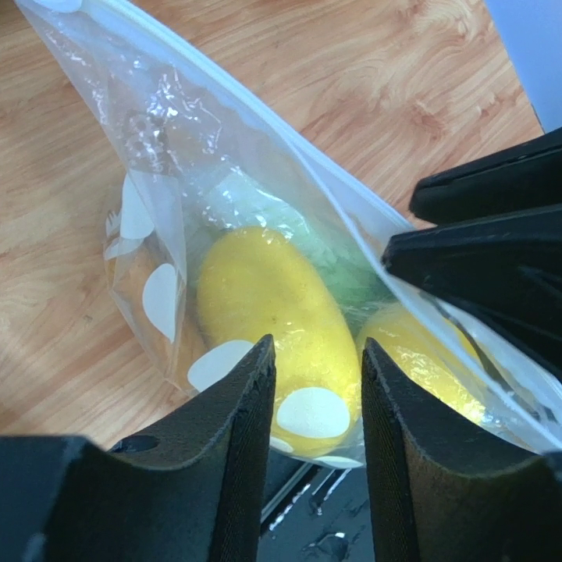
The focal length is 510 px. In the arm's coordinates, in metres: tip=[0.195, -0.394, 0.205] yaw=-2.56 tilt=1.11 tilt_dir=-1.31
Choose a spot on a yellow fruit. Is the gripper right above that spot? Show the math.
Yellow fruit: pixel (263, 295)
Spot straight below the gripper: (149, 351)
Offset right in the picture ~ 0.002 m
Offset up in the picture ~ 0.021 m
Picture right, in the arm's axes = (cos(yaw), sin(yaw)) = (cos(-2.56), sin(-2.56)) = (-0.836, -0.549)
Picture up, in the arm's axes = (-sin(yaw), cos(yaw)) = (0.549, -0.836)
Move = offset right * picture right + offset up * picture up = 0.002 * (-0.836, -0.549) + 0.021 * (0.549, -0.836) = (0.010, -0.019) m
Target = tip + move = (0.195, -0.394) + (0.010, -0.019) = (0.205, -0.413) m
Length of the move = sqrt(0.010**2 + (-0.019)**2) = 0.021 m
Lined up (within 0.02 m)? 0.021 >= 0.02, so no
